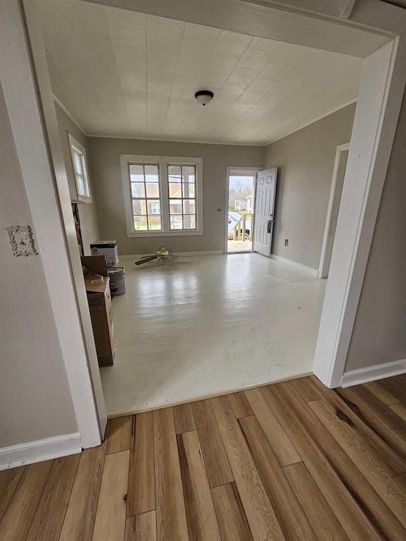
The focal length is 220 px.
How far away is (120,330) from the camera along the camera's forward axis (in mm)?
2244

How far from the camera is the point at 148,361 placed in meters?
1.80

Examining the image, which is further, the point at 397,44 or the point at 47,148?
the point at 397,44

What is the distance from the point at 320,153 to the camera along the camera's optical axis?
3.62 metres

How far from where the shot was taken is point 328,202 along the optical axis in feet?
11.6

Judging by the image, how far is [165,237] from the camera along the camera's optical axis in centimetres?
532

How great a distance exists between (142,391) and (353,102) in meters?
4.21

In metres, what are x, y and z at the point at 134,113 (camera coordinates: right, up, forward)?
(-1.04, 2.41, 3.35)

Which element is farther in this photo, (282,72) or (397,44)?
(282,72)

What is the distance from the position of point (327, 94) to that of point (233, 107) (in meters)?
1.20

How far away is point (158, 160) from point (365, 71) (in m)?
4.39

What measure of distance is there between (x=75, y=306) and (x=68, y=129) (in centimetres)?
365

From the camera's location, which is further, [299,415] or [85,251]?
[85,251]

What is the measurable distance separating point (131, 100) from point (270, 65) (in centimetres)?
180

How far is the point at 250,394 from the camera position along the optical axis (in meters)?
1.48

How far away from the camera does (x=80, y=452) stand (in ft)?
3.73

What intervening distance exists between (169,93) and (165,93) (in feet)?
0.16

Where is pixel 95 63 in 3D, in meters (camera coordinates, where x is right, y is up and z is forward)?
(-1.05, 2.03, 2.14)

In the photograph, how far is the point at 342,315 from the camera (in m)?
1.37

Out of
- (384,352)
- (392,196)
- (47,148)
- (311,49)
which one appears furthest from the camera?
(311,49)

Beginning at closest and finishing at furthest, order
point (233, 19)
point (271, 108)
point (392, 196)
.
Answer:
point (233, 19) → point (392, 196) → point (271, 108)

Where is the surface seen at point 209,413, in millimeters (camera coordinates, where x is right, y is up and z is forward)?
(41, -879, 1344)

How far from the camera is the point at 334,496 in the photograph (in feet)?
3.18
